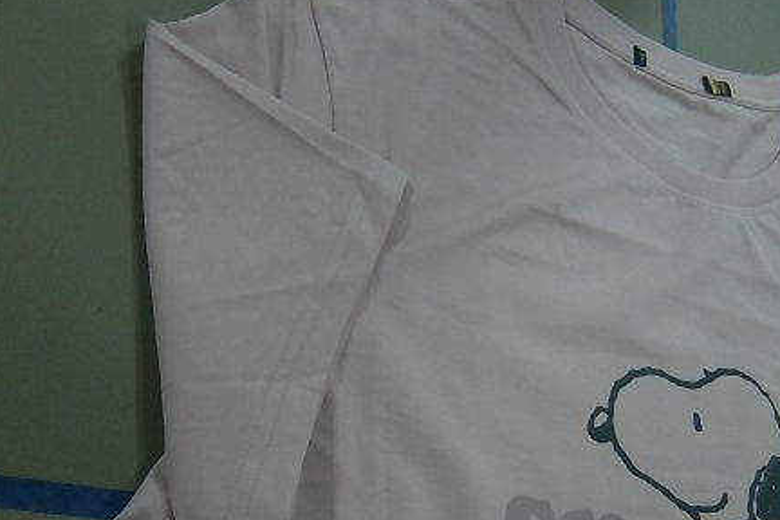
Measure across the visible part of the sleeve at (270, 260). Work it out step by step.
True size ≈ 9.1 cm
Edges: (150, 269), (379, 253)
Size in pixels = sqrt((379 - 150)^2 + (269 - 253)^2) = 230 px
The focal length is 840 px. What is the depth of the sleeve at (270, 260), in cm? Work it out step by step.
Distance = focal length * true size / size in pixels = 840 * 9.1 / 230 = 33.2 cm
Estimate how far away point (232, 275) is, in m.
0.314
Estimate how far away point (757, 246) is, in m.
0.439
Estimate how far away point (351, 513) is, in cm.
30.6
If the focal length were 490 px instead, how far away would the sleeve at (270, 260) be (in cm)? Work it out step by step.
Distance = focal length * true size / size in pixels = 490 * 9.1 / 230 = 19.4 cm
